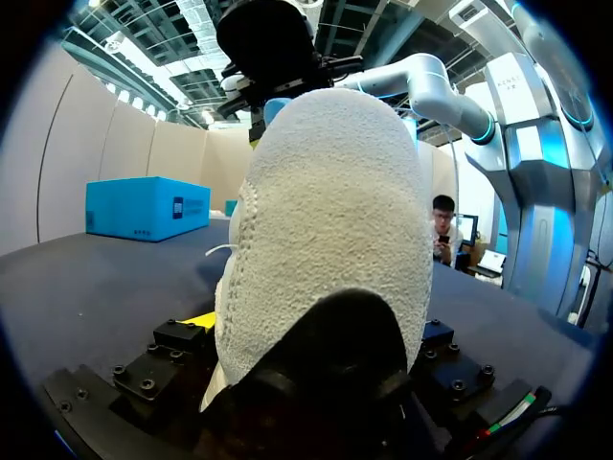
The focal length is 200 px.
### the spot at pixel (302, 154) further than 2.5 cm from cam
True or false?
true

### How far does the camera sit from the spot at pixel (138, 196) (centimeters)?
I'd estimate 32.7 cm.

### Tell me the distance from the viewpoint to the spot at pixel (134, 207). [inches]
13.0 in, roughly.

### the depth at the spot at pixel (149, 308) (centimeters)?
It's about 13.0 cm away.

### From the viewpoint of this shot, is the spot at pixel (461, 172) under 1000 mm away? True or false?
false

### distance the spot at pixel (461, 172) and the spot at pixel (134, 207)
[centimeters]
~354.8 cm

